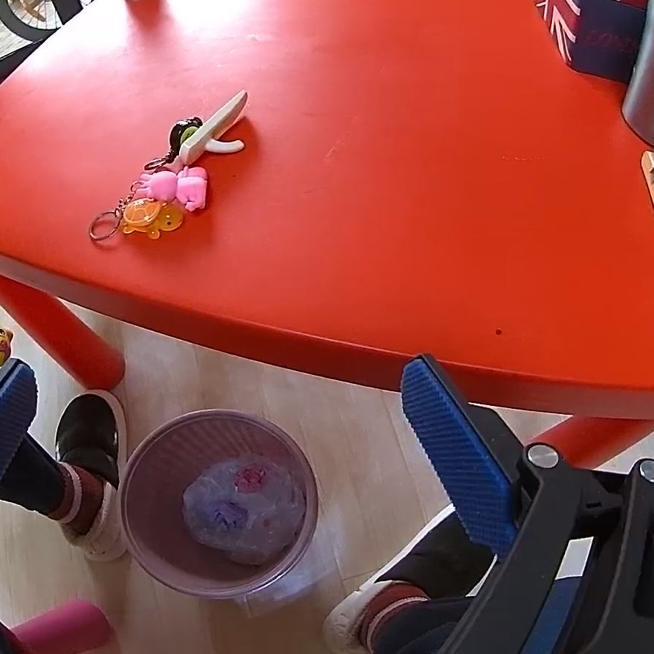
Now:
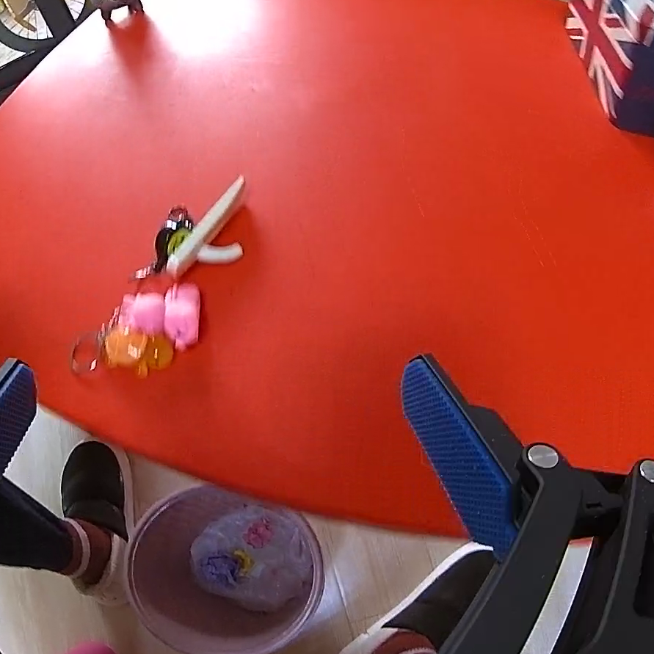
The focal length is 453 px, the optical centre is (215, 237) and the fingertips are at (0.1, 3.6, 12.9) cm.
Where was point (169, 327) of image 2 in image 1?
[180, 196]
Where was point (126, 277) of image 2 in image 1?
[141, 166]
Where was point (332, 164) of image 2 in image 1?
[324, 89]
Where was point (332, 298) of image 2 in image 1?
[322, 179]
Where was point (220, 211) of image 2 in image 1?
[226, 112]
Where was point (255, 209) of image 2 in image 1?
[256, 120]
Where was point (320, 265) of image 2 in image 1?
[313, 159]
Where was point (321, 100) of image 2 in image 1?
[317, 45]
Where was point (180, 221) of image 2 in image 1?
[190, 121]
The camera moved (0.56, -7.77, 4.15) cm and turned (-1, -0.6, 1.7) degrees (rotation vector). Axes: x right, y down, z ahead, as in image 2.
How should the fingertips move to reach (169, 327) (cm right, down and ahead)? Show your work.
Match in image 1: (180, 196)
Lens distortion: small
Corrected for the turn = (180, 196) rotated by (1, 0.6, -1.7) degrees = (183, 189)
Parallax in y = 189 - 327 = -138 px
Pixels from centre = 189 - 237 = -48 px
Depth = (focal length × move down - pixels from centre × move ahead) / parallax = (453 × (-7.77) - (-48) × 4.15) / (-138) = (-3519.81 - (-199.2)) / (-138) = -3320.61 / (-138) = 24.1 cm
Right of the camera = (x - centre x) × depth / focal length = (169 - 215) × 24.1 / 453 = -2.4 cm
Down from the camera = (y - centre y) × depth / focal length = (327 - 237) × 24.1 / 453 = 4.8 cm
Offset = (right, down, depth) - fingertips = (-2.4, 4.8, 24.1) - (0.1, 3.6, 12.9) = (-2.5, 1.2, 11.2) cm
Between the fingers? no
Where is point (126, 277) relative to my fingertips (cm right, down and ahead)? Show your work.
Match in image 1: (141, 166)
Lens distortion: small
Corrected for the turn = (141, 166) rotated by (1, 0.6, -1.7) degrees = (143, 160)
Parallax in y = 160 - 277 = -117 px
Pixels from centre = 160 - 237 = -77 px
Depth = (focal length × move down - pixels from centre × move ahead) / parallax = (453 × (-7.77) - (-77) × 4.15) / (-117) = (-3519.81 - (-319.55)) / (-117) = -3200.26 / (-117) = 27.4 cm
Right of the camera = (x - centre x) × depth / focal length = (126 - 215) × 27.4 / 453 = -5.4 cm
Down from the camera = (y - centre y) × depth / focal length = (277 - 237) × 27.4 / 453 = 2.4 cm
Offset = (right, down, depth) - fingertips = (-5.4, 2.4, 27.4) - (0.1, 3.6, 12.9) = (-5.5, -1.2, 14.5) cm
Between the fingers? no
